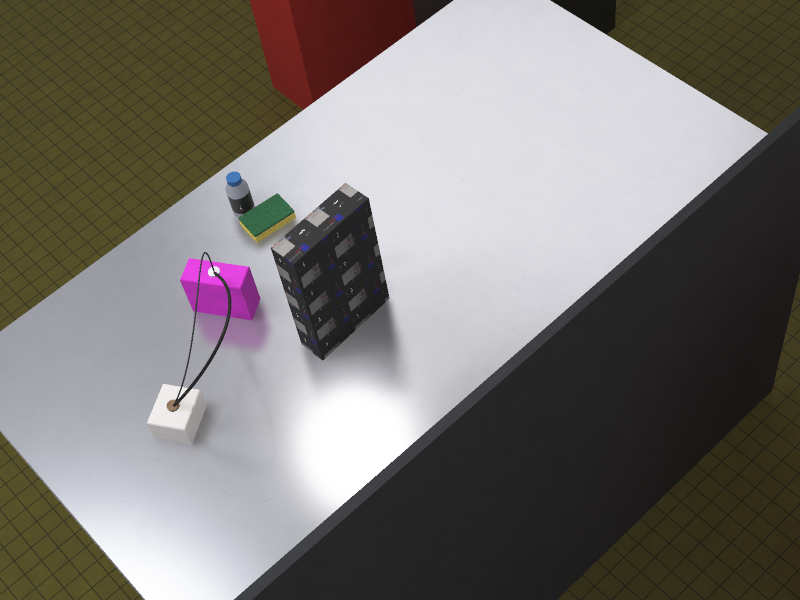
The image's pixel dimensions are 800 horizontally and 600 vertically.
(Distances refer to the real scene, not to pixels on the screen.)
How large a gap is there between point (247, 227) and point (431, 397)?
1.816 ft

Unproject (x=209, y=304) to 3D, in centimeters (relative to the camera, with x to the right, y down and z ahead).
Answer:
(-37.1, 0.9, 250.9)

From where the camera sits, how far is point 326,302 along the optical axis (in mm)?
2344

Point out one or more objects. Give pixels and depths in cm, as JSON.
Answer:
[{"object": "sponge", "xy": [267, 217], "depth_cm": 263.5}]

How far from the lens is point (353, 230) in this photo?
2.282m

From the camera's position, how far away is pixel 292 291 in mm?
2299

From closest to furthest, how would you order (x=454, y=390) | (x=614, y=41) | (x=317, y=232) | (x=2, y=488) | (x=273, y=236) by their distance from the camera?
(x=317, y=232) → (x=454, y=390) → (x=273, y=236) → (x=614, y=41) → (x=2, y=488)

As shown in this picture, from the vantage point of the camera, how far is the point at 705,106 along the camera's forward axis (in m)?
2.707

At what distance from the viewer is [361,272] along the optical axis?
2380 mm

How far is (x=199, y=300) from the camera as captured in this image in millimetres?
2506

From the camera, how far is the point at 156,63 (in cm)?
426.1

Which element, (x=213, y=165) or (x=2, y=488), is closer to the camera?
(x=2, y=488)

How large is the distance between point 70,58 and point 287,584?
9.219ft

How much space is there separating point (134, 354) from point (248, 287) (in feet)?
0.862

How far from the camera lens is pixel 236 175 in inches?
102.49

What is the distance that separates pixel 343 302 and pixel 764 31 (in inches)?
87.72

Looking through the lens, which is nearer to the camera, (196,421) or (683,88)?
(196,421)

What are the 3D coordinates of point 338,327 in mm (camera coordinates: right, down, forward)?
(-116, 52, 2425)
